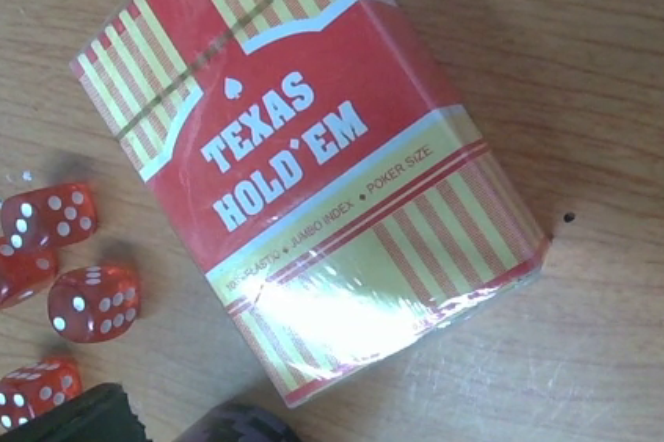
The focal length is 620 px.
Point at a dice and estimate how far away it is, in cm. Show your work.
Position in the image: (94, 303)
Edge pixels: (94, 267), (94, 342)
Size in pixels = 342 - 267 = 75 px
True size ~ 1.9 cm
Depth = focal length * true size / size in pixels = 620 * 1.9 / 75 = 15.7 cm
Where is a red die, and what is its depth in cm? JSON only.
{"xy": [3, 275], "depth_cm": 16.0}
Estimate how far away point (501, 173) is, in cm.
12.3
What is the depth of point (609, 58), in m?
0.12
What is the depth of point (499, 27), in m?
0.12
